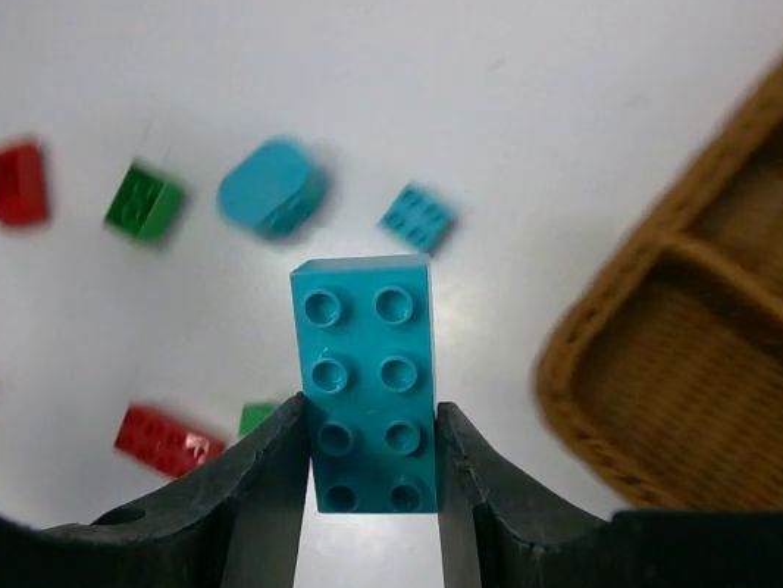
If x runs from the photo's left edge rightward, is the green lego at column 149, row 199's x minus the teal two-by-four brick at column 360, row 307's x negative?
yes
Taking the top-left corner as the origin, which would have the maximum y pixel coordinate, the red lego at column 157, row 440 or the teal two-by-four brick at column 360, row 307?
the red lego
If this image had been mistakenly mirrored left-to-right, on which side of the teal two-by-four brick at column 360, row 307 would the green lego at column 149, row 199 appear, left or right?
right
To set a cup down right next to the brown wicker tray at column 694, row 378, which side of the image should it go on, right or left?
right
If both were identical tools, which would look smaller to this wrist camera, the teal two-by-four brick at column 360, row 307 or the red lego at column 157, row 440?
the red lego
